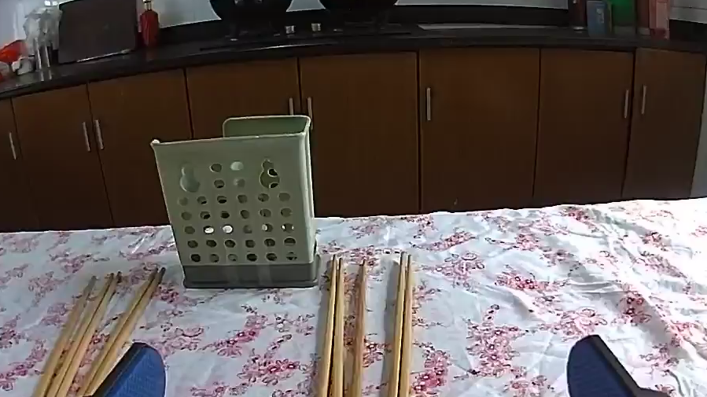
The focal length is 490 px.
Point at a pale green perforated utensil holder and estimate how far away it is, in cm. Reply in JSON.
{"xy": [239, 200], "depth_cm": 40.5}
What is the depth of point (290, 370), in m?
0.333
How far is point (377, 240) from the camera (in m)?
0.515
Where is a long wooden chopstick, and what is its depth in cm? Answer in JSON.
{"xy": [405, 348], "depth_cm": 34.7}
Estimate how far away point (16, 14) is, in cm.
184.8
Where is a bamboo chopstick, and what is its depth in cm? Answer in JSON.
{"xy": [82, 303], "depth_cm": 40.9}
